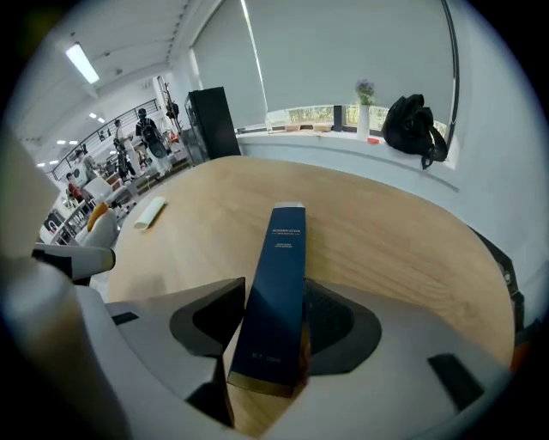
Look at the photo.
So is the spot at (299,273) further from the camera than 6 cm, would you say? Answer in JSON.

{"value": true}

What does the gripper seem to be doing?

Gripping a dark-blue box on the table

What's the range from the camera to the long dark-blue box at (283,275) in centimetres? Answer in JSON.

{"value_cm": 9.6}

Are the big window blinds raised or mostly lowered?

Mostly lowered

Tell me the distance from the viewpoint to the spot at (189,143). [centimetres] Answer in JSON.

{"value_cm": 202.6}

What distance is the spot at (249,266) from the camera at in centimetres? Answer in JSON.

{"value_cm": 13.0}

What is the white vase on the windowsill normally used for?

It is used for holding flowers or plants.

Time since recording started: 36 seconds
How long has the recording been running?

36 seconds

